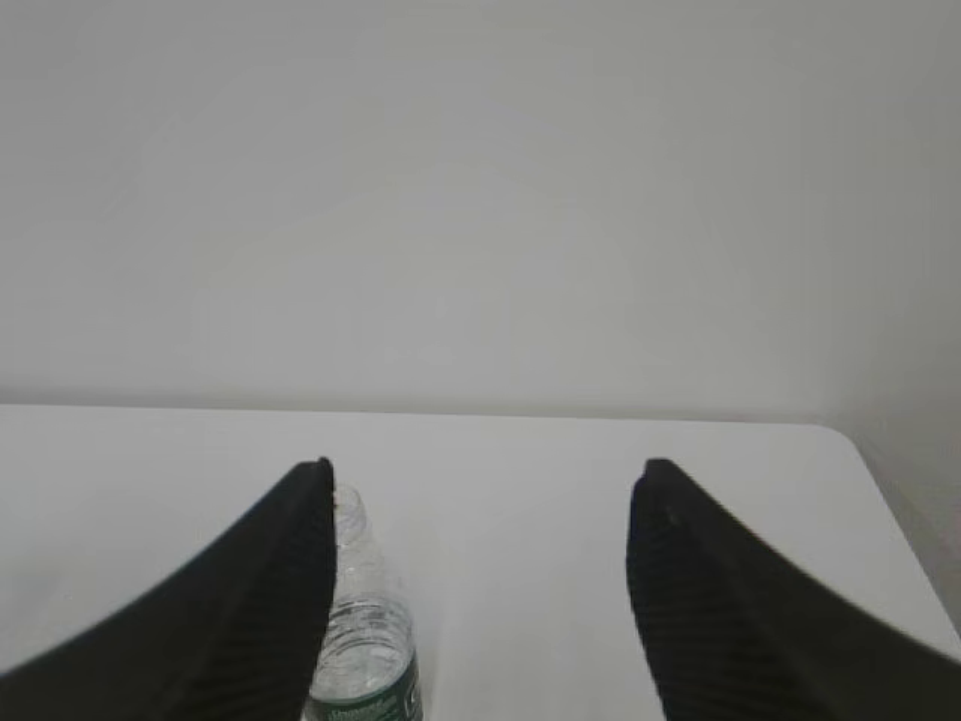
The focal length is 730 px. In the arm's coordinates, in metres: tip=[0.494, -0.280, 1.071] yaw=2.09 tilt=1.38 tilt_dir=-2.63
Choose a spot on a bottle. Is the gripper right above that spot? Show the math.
Bottle: at (364, 654)
Spot straight below the gripper: below the image
Offset right in the image ≈ -0.044 m
Offset up in the image ≈ 0.111 m
Image right, in the arm's axes = (cos(yaw), sin(yaw)) = (cos(2.09), sin(2.09)) = (-0.496, 0.868)
Image up, in the arm's axes = (-sin(yaw), cos(yaw)) = (-0.868, -0.496)
Move = offset right · image right + offset up · image up = -0.044 · (-0.496, 0.868) + 0.111 · (-0.868, -0.496) = (-0.075, -0.093) m
New position = tip + move = (0.494, -0.280) + (-0.075, -0.093) = (0.419, -0.373) m
Length of the move = √((-0.075)² + (-0.093)²) = 0.119 m
Lined up (within 0.02 m)? 0.119 ≥ 0.02, so no
